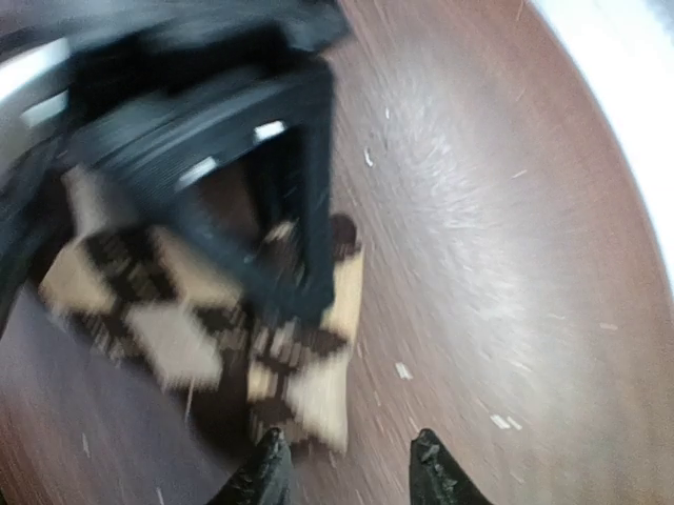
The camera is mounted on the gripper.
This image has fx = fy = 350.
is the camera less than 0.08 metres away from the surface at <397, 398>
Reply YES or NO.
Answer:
NO
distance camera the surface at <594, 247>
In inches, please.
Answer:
Around 5.9 inches.
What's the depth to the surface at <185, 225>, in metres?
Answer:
About 0.081 metres.
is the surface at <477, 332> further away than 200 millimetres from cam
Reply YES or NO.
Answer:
NO
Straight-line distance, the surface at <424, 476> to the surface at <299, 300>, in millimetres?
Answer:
About 69 millimetres apart.
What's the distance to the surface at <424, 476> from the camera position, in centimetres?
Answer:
I'd say 7.0 centimetres.
